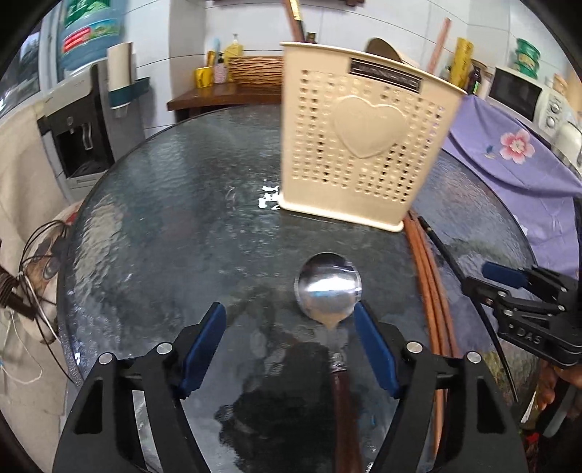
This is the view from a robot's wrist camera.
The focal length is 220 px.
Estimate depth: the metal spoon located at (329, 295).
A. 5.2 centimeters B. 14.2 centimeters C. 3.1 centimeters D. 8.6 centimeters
B. 14.2 centimeters

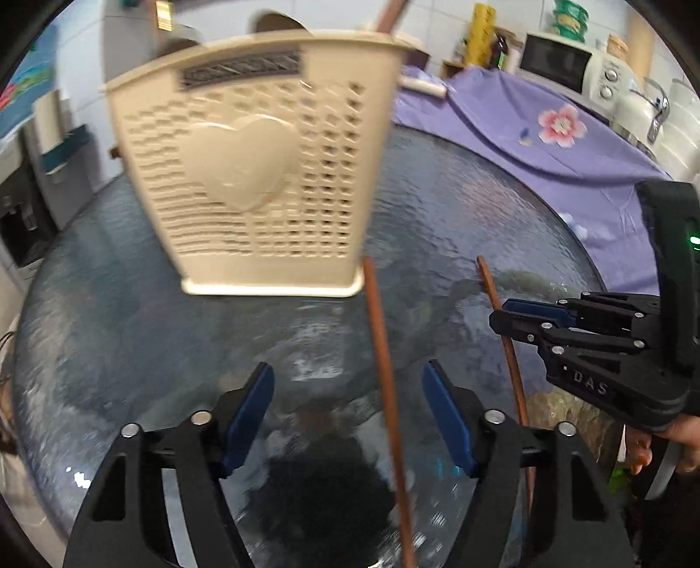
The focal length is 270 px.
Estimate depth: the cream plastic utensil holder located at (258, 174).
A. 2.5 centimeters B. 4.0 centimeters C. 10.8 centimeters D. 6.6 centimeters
C. 10.8 centimeters

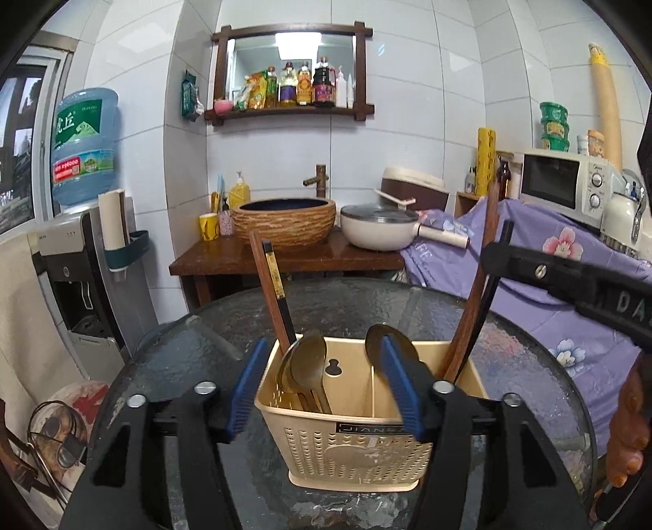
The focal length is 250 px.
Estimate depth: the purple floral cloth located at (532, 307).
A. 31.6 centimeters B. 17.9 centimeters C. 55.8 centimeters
C. 55.8 centimeters

